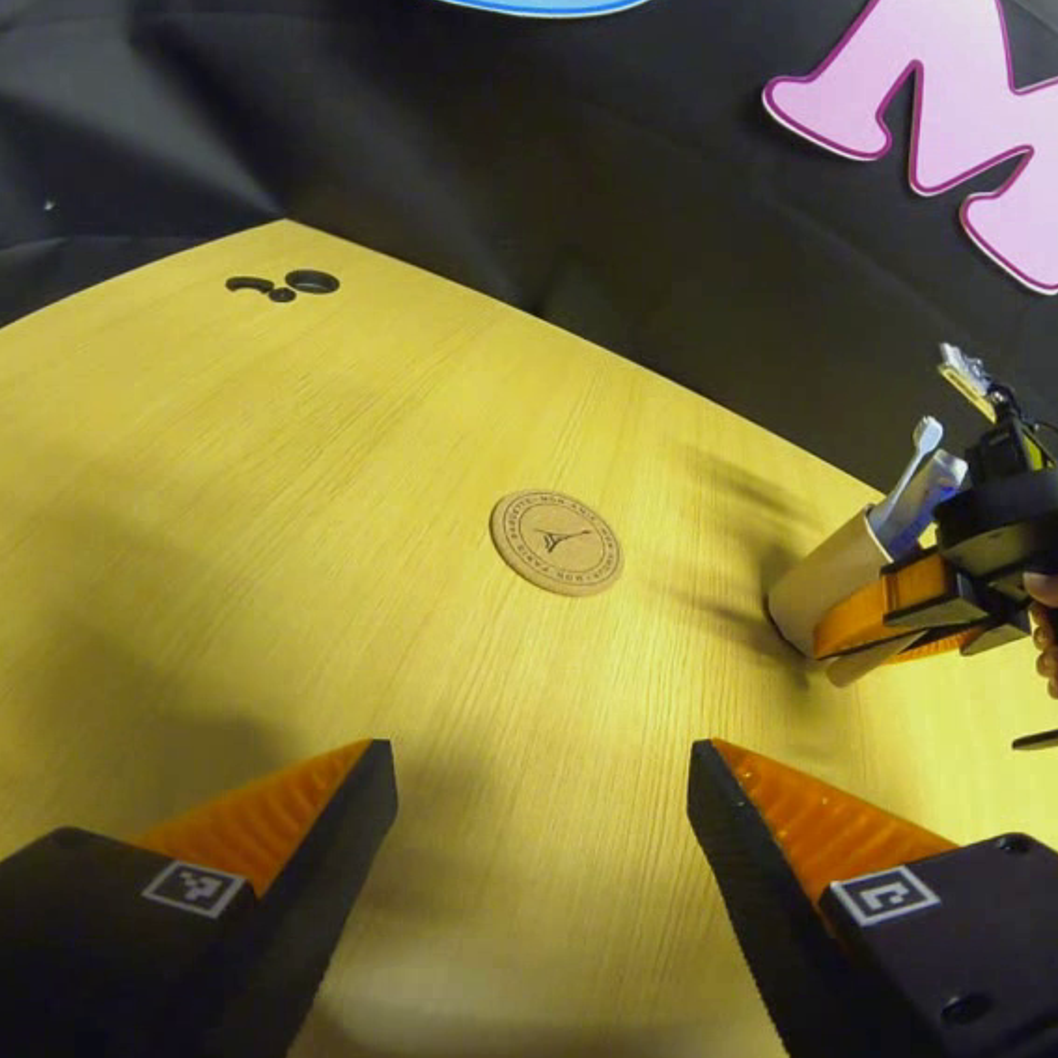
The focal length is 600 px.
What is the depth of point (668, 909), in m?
0.203
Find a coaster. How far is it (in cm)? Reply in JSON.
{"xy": [556, 543], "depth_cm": 36.3}
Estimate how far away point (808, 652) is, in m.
0.368
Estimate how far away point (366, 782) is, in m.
0.122
